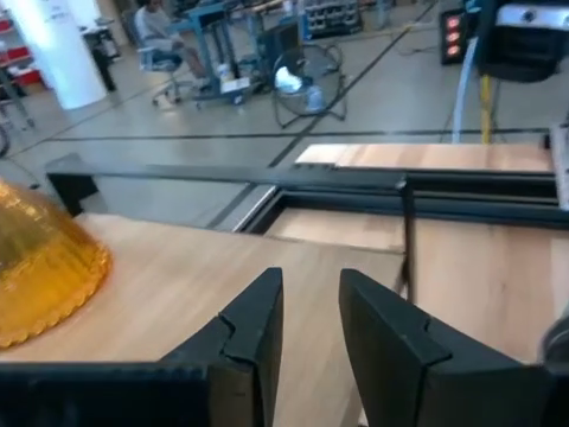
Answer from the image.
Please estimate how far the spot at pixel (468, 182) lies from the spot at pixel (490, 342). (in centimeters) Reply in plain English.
The distance of the spot at pixel (468, 182) from the spot at pixel (490, 342) is about 19.9 centimeters.
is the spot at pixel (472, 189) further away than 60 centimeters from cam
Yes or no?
No.
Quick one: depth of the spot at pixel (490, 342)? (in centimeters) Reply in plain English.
The camera sees the spot at pixel (490, 342) at a depth of 24.5 centimeters.
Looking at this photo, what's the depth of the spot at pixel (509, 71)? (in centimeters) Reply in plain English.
Relative to the camera, the spot at pixel (509, 71) sits at a depth of 21.9 centimeters.
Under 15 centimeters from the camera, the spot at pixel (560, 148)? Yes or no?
No.
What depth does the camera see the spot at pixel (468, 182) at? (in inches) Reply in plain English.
Along the camera's viewing axis, the spot at pixel (468, 182) is 15.7 inches out.
